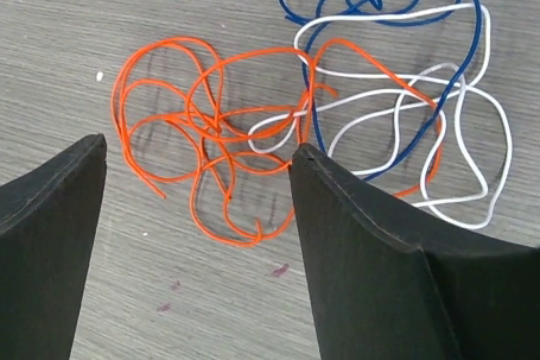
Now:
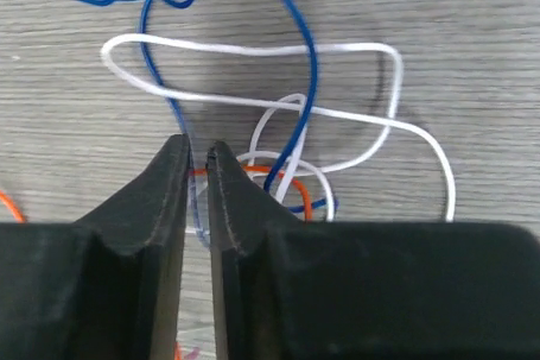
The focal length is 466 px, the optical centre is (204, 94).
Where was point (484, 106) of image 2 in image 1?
[533, 114]
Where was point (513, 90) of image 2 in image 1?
out of view
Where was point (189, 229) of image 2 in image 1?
hidden
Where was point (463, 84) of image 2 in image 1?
[521, 97]
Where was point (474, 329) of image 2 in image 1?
on the gripper
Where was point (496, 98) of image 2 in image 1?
out of view
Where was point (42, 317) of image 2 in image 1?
on the gripper
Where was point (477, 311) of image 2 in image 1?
on the gripper
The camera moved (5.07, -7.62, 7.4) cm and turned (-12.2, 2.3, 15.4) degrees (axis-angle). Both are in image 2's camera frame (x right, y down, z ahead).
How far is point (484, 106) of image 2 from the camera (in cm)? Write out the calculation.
Same point in image 1: (533, 114)
Lens distortion: small
With the camera's turn undone = (533, 114) rotated by (12.2, -2.3, -15.4) degrees = (496, -71)
Parallax in y = -71 - 106 = -177 px
Pixels from centre = -71 - 94 = -165 px
Depth = (focal length * move down - pixels from centre * move ahead) / parallax = (466 * (-7.62) - (-165) * 7.4) / (-177) = (-3550.92 - (-1221)) / (-177) = -2329.92 / (-177) = 13.2 cm
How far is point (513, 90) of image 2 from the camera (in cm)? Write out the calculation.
Same point in image 1: out of view, so can't triangulate
Depth by eye: about 12.7 cm
